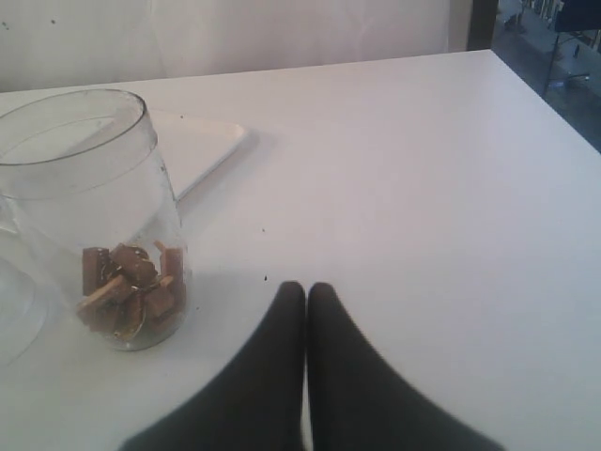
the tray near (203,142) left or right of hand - Left
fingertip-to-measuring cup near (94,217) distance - 6.1 inches
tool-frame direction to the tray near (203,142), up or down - Down
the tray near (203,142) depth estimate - 21.0 inches
